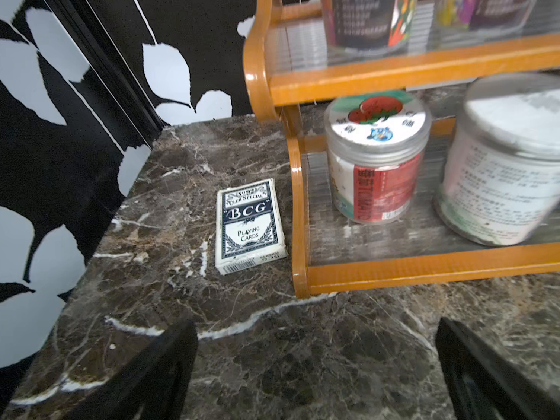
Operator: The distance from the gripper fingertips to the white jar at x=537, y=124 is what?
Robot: Looks like 16.8 centimetres.
